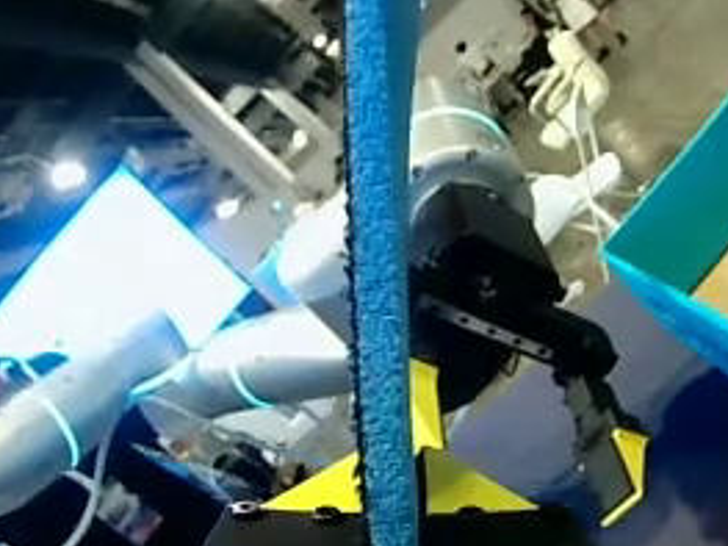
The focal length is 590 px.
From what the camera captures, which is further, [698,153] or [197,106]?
[197,106]

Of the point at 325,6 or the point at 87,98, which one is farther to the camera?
the point at 325,6

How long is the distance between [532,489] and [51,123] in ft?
22.678

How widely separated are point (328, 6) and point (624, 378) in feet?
24.115

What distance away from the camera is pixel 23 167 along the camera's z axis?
6104mm

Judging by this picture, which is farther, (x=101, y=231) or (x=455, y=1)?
(x=455, y=1)

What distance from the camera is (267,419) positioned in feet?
15.922

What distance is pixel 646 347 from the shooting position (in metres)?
0.668

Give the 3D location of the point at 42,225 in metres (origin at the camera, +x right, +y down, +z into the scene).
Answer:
(-4.036, -0.528, 6.512)

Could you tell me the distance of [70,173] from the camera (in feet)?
21.524

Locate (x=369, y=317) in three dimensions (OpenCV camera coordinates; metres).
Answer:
(0.001, 0.005, 0.067)

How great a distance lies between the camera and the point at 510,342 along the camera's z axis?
10.71 inches

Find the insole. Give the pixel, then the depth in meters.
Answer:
(386, 54), 0.061 meters

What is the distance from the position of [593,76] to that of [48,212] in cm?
641.0

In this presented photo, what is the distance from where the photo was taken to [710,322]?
0.381 metres

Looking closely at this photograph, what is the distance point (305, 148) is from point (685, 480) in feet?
22.223

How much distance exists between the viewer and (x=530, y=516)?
0.271ft

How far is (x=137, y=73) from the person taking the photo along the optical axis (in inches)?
246.24
